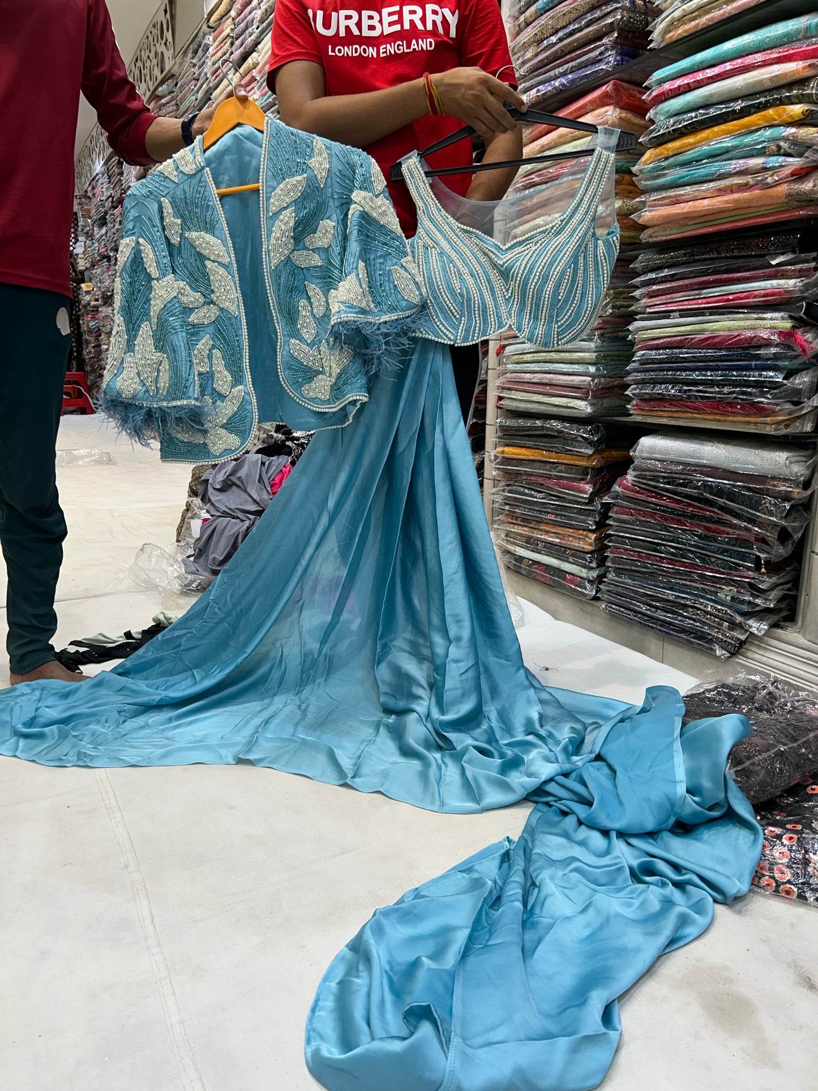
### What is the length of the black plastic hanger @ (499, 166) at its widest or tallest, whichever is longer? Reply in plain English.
My estimate is 0.41 m.

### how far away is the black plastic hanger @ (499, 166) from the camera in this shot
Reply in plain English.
Close to 1.74 m.

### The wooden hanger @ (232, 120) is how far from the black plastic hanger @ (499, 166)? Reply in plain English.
The distance is about 0.44 m.

